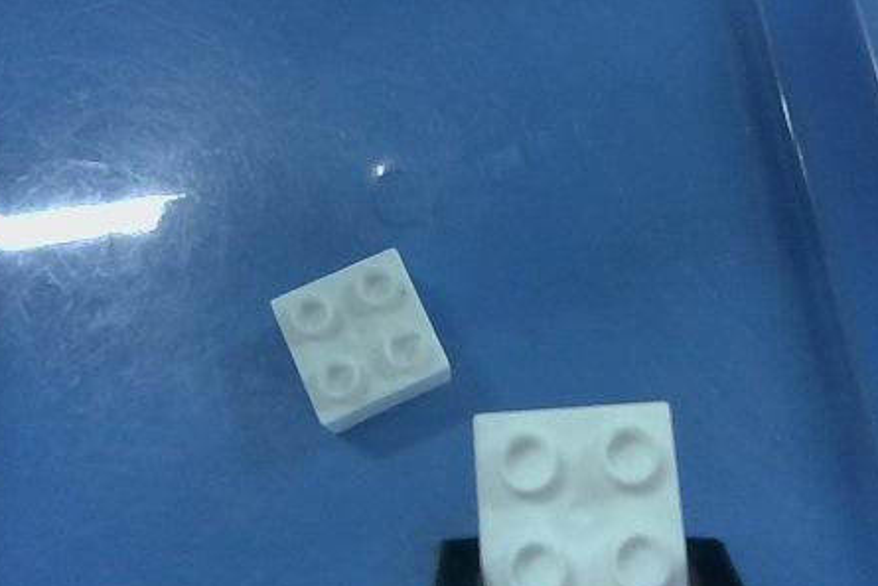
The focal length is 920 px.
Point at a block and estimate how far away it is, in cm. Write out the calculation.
Position in the image: (581, 527)
Edge pixels: (479, 520), (680, 504)
Span in the image = sqrt((680 - 479)^2 + (520 - 504)^2) = 202 px
Real span: about 3.2 cm
Depth = focal length * real span / span in the image = 920 * 3.2 / 202 = 14.6 cm
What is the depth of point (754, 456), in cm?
22.8
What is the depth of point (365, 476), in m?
0.222
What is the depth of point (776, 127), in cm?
25.3
